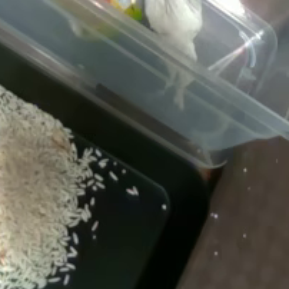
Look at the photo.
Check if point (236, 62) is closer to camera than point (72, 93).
no

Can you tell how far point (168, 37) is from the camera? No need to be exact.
325 mm

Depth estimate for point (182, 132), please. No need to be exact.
328 mm

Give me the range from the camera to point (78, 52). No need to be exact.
295 mm

